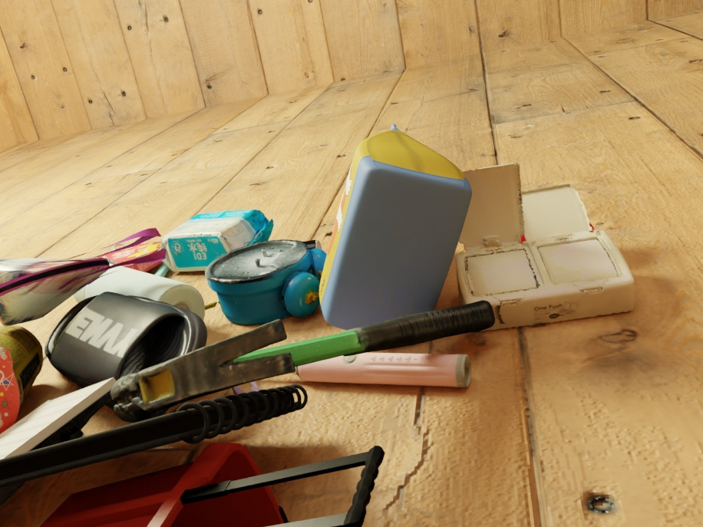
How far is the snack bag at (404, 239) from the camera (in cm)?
68.6
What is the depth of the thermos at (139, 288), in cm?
80.7
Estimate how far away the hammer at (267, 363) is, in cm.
50.3
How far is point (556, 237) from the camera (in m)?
0.602
